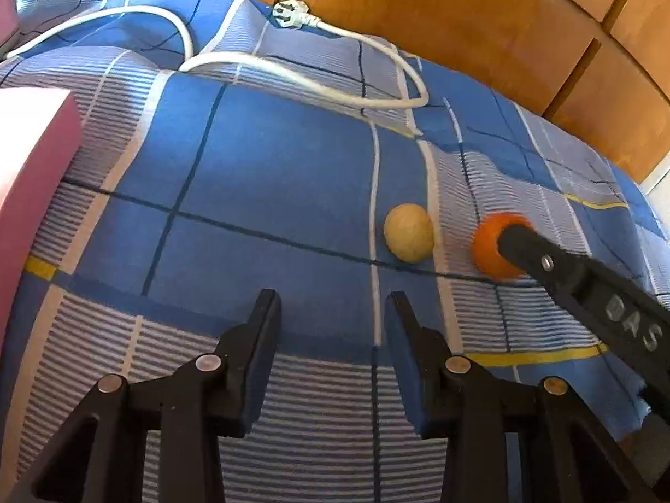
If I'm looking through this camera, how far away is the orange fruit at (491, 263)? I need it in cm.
16.3 cm
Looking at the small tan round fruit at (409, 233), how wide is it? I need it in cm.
2.5 cm
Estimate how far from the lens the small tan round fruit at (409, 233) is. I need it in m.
0.157 m
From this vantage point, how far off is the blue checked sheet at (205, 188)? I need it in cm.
15.3 cm
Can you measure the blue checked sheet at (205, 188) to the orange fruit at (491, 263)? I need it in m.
0.150 m
